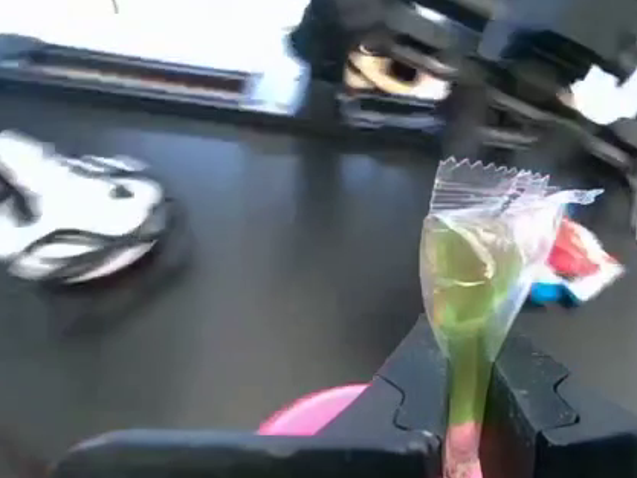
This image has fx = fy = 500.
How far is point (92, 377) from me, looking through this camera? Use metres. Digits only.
0.377
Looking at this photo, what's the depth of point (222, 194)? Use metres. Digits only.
0.487
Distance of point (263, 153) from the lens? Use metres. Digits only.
0.523
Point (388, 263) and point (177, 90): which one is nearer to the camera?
point (388, 263)
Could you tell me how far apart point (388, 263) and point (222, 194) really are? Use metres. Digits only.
0.172
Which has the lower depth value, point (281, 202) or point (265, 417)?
point (265, 417)
